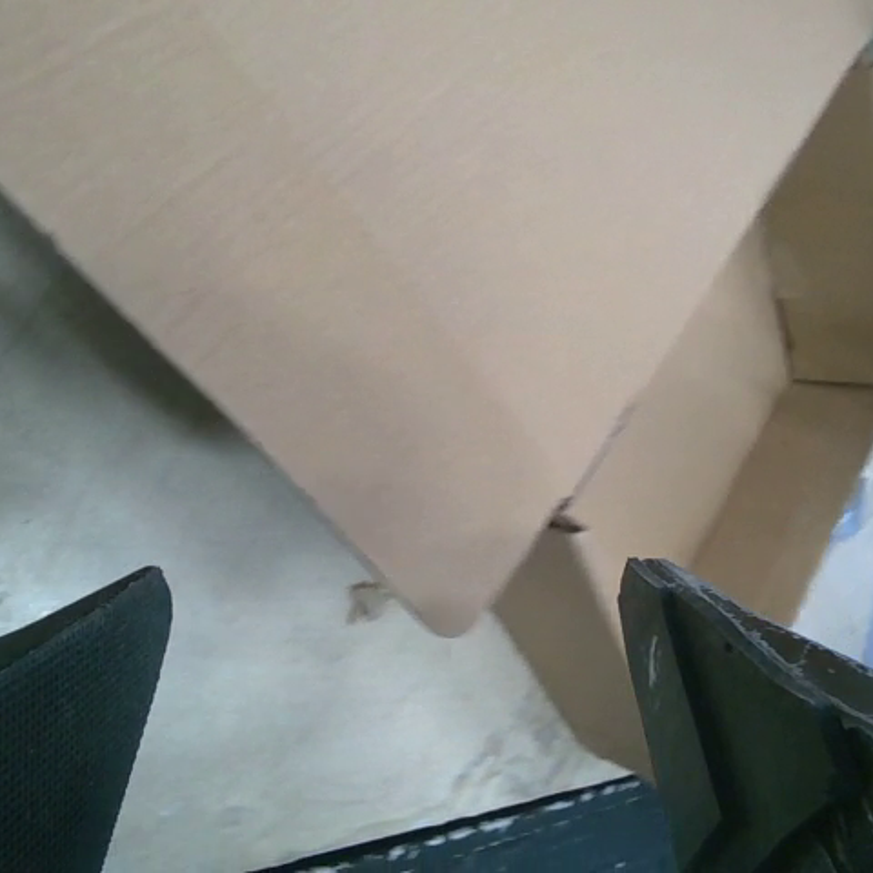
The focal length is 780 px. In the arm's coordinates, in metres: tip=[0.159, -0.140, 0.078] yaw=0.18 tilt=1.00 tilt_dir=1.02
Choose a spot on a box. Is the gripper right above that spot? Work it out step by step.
Box: pixel (406, 204)
Spot straight below the gripper: (373, 560)
Error right in the image ≈ 0.020 m
Error up in the image ≈ 0.071 m
Image right, in the arm's axes = (cos(yaw), sin(yaw)) = (cos(0.18), sin(0.18)) = (0.984, 0.179)
Image up, in the arm's axes = (-sin(yaw), cos(yaw)) = (-0.179, 0.984)
Move = error right * image right + error up * image up = 0.020 * (0.984, 0.179) + 0.071 * (-0.179, 0.984) = (0.007, 0.073) m
New position = tip + move = (0.159, -0.140) + (0.007, 0.073) = (0.166, -0.067) m
Distance to move = sqrt(0.007^2 + 0.073^2) = 0.073 m
Lined up (within 0.02 m)? 0.073 >= 0.02, so no
